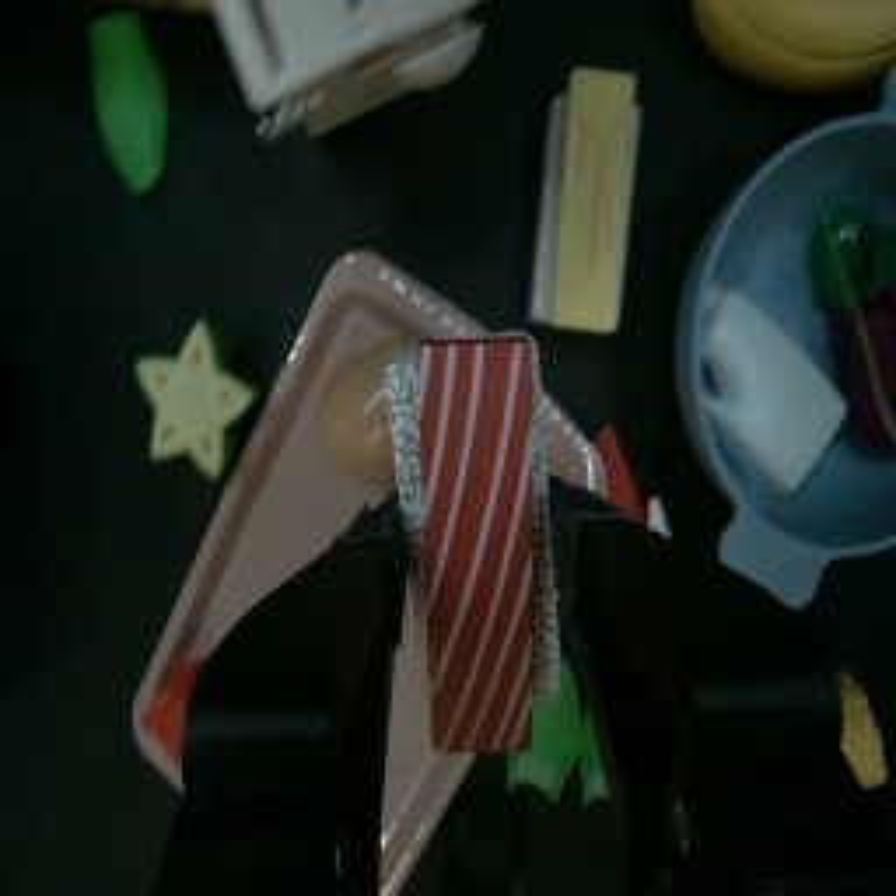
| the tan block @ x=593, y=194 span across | 0.036 metres. |
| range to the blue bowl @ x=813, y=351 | 0.241 metres. |
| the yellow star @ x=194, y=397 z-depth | 0.239 metres. |
